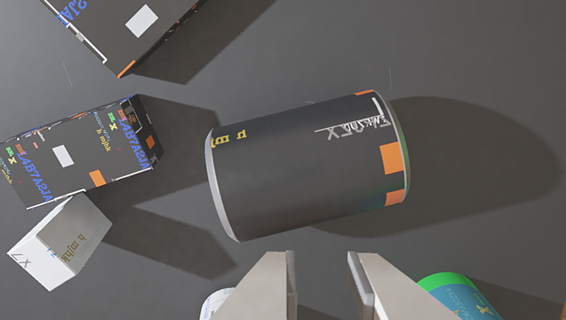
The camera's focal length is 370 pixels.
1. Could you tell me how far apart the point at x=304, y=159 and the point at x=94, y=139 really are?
13 cm.
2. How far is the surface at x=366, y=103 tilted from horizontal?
69°.
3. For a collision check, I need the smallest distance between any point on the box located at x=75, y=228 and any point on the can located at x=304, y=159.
9 cm.
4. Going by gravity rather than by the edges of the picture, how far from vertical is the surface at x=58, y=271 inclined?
90°.
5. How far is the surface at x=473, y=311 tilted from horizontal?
90°.
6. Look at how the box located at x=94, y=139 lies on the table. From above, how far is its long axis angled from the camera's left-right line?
18°.
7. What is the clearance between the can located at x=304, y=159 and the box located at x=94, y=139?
4 cm.
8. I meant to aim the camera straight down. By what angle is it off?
21°.
